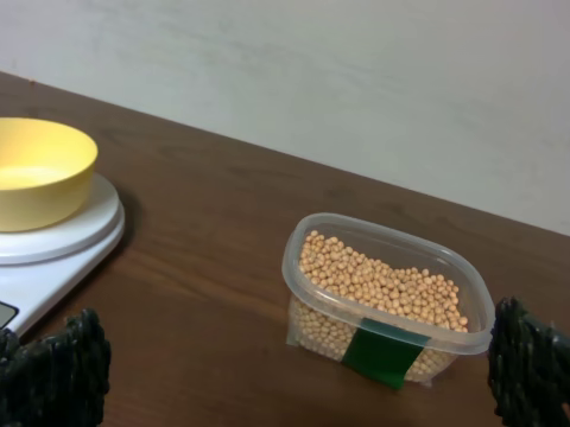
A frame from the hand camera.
<question>Which way should the camera pan to push the green label @ (380, 356) further from the centre of the view, right or left?</question>
<answer>left</answer>
<question>If a hook dragged the green label @ (380, 356) horizontally until it reached the nearer side edge of the picture, would it move right or left?</question>
<answer>right</answer>
